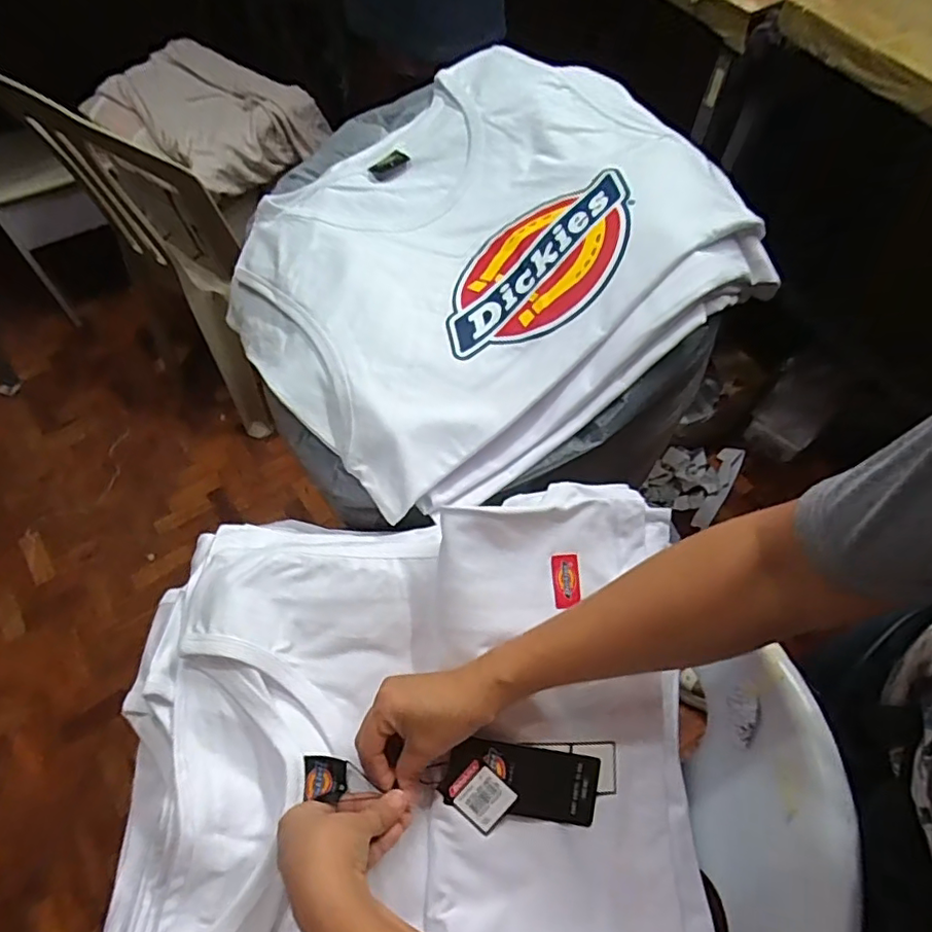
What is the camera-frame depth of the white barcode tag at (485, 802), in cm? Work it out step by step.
Edge pixels: (458, 776), (503, 817)
Actual size across the line of sight ≈ 4.4 cm
Apparent size = √((503 - 458)² + (817 - 776)²) = 61 px
Focal length ≈ 590 px
Distance from the camera = focal length · actual size / apparent size = 590 · 4.4 / 61 = 42.6 cm
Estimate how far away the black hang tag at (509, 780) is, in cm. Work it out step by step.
Edge pixels: (438, 783), (595, 804)
Actual size across the line of sight ≈ 11.4 cm
Apparent size = √((595 - 438)² + (804 - 783)²) = 158 px
Distance from the camera = focal length · actual size / apparent size = 590 · 11.4 / 158 = 42.6 cm
